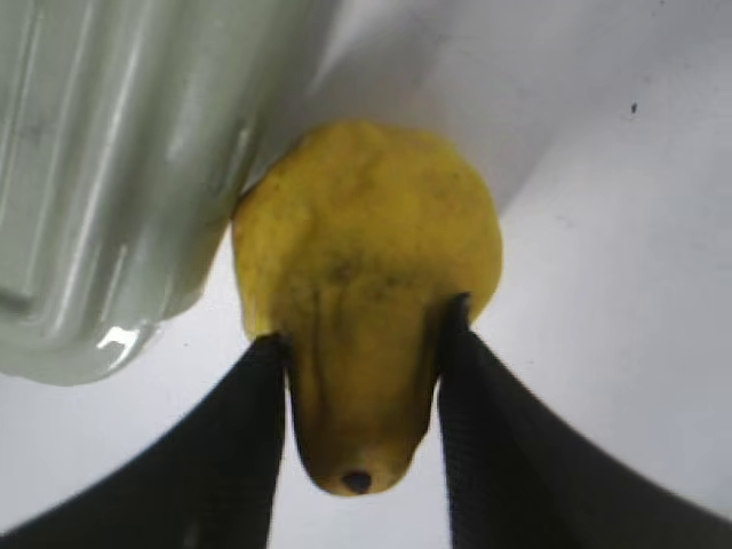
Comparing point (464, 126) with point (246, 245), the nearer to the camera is point (246, 245).
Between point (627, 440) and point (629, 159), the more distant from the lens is point (627, 440).
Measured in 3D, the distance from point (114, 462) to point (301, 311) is 6.3 inches.
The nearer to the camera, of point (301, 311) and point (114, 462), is point (301, 311).
